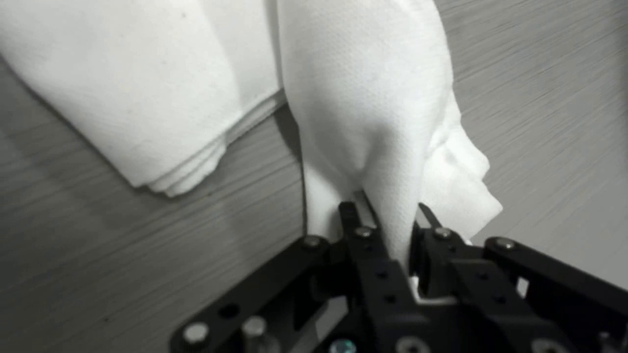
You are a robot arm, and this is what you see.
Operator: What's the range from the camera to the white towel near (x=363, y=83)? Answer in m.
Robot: Estimated at 0.13 m.
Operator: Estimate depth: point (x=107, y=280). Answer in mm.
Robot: Roughly 143 mm.
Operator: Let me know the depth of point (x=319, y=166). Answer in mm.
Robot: Close to 167 mm.
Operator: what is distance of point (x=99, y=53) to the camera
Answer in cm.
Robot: That's 12 cm.
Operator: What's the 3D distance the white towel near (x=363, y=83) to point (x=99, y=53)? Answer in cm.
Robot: About 9 cm.
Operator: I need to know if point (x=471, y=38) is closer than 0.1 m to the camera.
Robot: no
